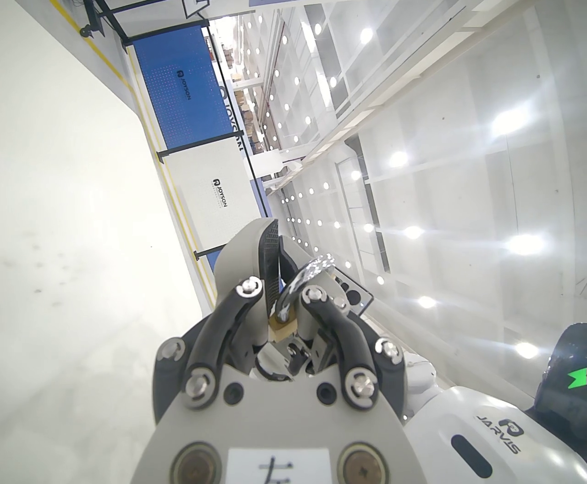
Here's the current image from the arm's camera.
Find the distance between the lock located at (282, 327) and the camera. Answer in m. 0.132m.
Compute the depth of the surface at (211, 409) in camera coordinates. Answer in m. I'd estimate 0.069m.
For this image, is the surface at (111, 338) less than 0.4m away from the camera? Yes.
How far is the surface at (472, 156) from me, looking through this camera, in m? Depth: 2.888m.
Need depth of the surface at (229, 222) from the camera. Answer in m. About 2.341m from the camera.
